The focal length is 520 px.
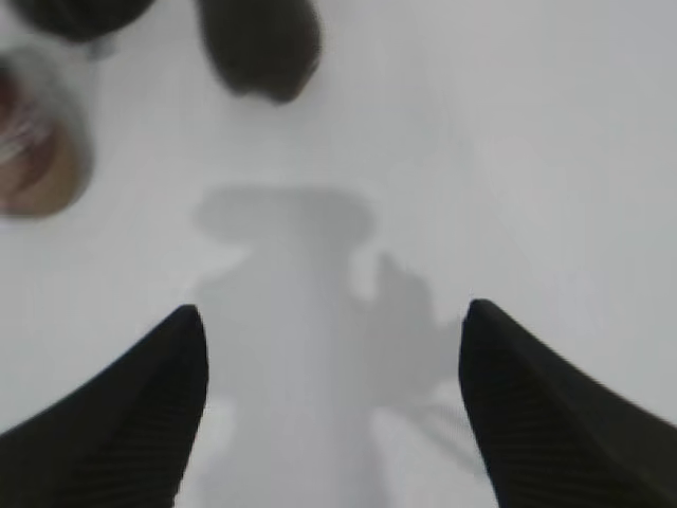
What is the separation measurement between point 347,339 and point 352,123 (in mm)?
126

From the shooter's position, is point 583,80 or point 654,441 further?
point 583,80

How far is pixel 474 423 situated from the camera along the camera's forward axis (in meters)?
0.113

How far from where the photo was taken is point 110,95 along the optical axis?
31.8cm

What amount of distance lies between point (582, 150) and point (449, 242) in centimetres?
9.6

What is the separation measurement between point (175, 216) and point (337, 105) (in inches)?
4.52

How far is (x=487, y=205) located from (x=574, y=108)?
0.082m

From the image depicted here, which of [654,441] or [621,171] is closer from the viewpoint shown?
[654,441]

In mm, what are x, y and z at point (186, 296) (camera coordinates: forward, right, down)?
(279, -83, 33)

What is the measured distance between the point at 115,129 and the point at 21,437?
27.2 cm

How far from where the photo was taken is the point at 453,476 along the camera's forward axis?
248 mm

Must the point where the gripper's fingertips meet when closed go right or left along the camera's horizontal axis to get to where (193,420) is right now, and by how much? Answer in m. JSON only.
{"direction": "left", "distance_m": 0.030}

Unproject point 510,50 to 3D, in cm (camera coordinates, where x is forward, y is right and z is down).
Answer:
(31.9, 10.4, -11.3)

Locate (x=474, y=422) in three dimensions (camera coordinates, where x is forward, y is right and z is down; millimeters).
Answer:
(113, 29, 41)

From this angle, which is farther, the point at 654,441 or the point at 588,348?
the point at 588,348

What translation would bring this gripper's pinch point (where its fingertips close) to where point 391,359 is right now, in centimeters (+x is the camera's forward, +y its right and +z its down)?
(14.4, 2.7, 3.8)

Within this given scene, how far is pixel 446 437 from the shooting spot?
25.4 cm

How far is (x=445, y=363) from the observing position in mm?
264

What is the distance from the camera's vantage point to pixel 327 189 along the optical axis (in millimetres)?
295

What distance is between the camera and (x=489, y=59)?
1.041 feet

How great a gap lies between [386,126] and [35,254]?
0.693ft

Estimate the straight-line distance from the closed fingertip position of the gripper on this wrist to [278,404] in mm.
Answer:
154

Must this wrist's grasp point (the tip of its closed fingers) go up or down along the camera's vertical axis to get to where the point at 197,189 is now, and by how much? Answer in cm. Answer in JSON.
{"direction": "up", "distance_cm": 5.1}

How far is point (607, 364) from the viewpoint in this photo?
0.263 meters

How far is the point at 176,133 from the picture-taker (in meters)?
0.309
